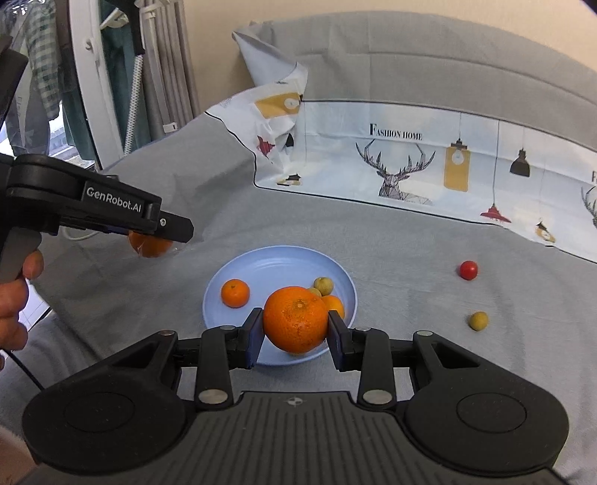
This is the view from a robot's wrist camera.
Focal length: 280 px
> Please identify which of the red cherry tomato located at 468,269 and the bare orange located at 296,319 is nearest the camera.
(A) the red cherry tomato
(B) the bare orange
B
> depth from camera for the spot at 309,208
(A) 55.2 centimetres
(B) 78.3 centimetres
A
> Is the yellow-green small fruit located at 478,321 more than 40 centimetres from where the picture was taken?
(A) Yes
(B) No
B
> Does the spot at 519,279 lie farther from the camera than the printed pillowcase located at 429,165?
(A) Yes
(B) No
B
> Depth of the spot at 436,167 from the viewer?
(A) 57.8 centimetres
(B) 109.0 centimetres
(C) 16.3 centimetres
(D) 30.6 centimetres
A
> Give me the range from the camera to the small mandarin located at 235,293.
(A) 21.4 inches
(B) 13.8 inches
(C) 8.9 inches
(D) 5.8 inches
B
